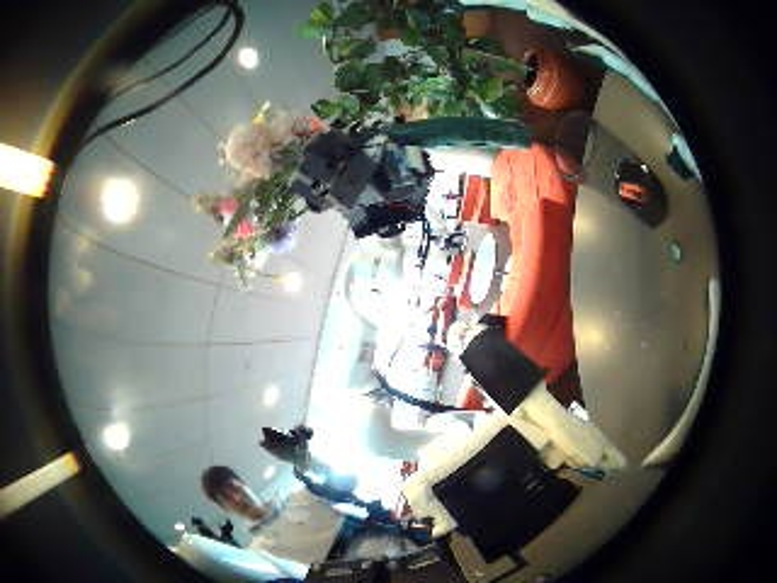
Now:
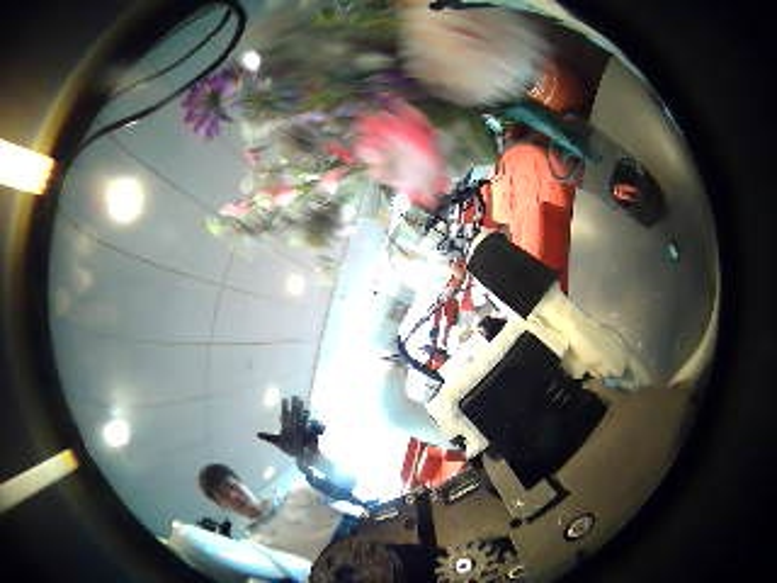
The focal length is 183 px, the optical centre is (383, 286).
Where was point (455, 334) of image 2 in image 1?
[454, 331]
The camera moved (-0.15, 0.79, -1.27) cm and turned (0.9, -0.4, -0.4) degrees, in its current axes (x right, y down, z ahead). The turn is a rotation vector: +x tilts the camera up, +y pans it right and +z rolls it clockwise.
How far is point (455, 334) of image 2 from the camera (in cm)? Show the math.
Same point in image 1: (454, 331)
Lens distortion: small
With the camera's turn undone = (454, 331) rotated by (-0.9, 0.4, 0.4) degrees = (455, 335)
Shift in y = 335 − 334 = 1 px, too small to triangulate
Estimated depth ≈ 131.0 cm
